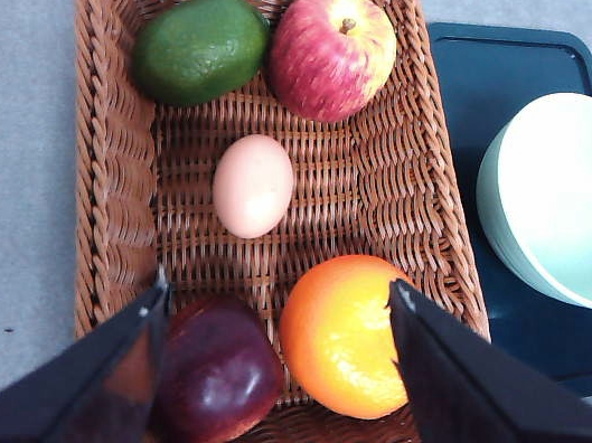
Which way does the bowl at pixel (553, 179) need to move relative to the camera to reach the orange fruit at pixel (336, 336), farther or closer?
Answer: Closer.
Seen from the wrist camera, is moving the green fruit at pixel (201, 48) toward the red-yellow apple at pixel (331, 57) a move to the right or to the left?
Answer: Right.
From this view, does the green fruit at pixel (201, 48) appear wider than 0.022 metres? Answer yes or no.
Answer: Yes.
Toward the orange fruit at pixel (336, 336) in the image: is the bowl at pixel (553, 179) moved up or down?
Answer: Down.
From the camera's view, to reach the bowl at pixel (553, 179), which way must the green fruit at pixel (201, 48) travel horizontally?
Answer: Right.
